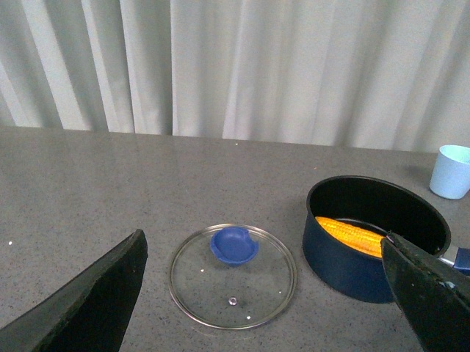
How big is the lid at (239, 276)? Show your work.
Real size ≈ 16.4 cm
Opposite edges: (170, 276), (296, 276)
Size in pixels = 296 - 170 = 126 px
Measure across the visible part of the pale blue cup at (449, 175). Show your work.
Real size ≈ 10.3 cm
Opposite edges: (449, 145), (449, 199)
Size in pixels = 199 - 145 = 54 px
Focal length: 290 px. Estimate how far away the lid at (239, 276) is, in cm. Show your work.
Depth = focal length * real size / size in pixels = 290 * 16.4 / 126 = 37.7 cm
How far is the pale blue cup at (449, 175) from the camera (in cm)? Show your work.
Depth = focal length * real size / size in pixels = 290 * 10.3 / 54 = 55.3 cm
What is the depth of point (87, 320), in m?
0.07
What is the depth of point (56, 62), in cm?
66.7
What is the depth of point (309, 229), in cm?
38.3
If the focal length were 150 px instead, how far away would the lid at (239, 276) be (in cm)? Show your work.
Depth = focal length * real size / size in pixels = 150 * 16.4 / 126 = 19.5 cm
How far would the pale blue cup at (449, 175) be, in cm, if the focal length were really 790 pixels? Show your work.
Depth = focal length * real size / size in pixels = 790 * 10.3 / 54 = 150.7 cm
